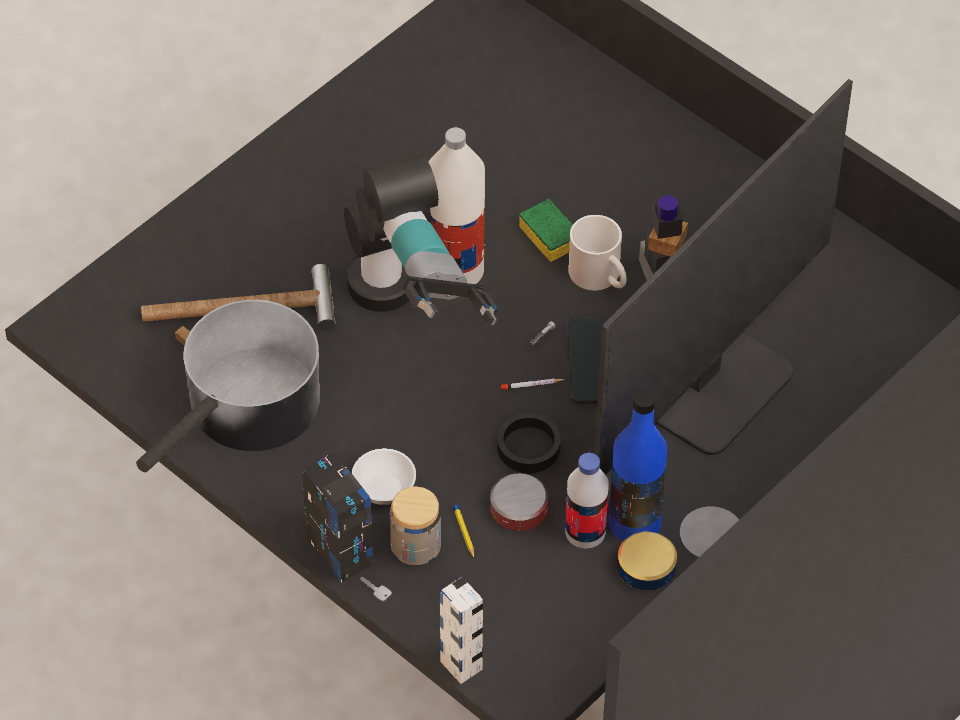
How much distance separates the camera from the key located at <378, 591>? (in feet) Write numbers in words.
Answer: fifteen feet
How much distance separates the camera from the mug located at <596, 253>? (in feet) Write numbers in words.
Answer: sixteen feet
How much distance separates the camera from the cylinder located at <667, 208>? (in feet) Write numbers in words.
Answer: sixteen feet
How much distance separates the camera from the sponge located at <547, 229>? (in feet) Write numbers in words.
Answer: sixteen feet
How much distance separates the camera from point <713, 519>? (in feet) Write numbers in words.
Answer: fifteen feet
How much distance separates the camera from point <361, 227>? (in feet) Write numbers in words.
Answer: sixteen feet
